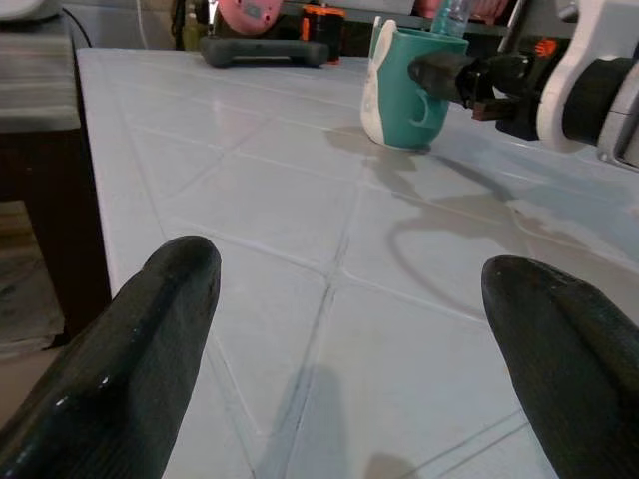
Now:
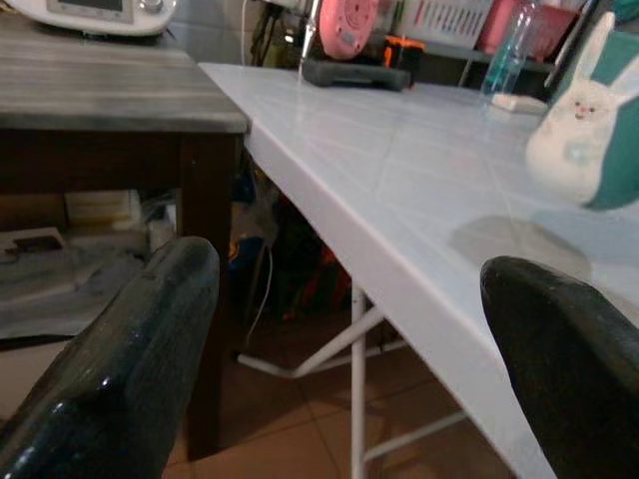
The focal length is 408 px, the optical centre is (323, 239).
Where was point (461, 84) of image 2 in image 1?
hidden
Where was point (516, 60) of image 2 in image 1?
[459, 23]
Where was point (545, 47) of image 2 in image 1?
[494, 7]
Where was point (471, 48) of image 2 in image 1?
[408, 13]
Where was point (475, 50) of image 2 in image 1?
[413, 15]
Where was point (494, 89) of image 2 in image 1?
hidden
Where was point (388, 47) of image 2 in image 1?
[305, 17]
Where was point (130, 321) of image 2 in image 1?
on the gripper
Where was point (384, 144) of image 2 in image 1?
[248, 131]
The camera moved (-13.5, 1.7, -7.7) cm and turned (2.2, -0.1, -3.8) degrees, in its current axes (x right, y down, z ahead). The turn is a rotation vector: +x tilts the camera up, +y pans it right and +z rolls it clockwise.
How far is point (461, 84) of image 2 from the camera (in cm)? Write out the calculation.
Match in image 1: hidden, so can't triangulate
Depth by eye ≈ 104.1 cm
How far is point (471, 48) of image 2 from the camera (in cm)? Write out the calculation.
Match in image 1: (408, 13)
Lens distortion: small
Without the rotation = (408, 13) rotated by (-2.2, 0.1, 3.8) degrees = (421, 39)
Shift in x = 421 - 471 = -50 px
Pixels from centre = 421 - 323 = 98 px
Depth = (focal length × move right - pixels from centre × move ahead) / shift = (408 × (-13.5) - 98 × (-7.7)) / (-50) = (-5508 - (-754.6)) / (-50) = -4753.4 / (-50) = 95.1 cm
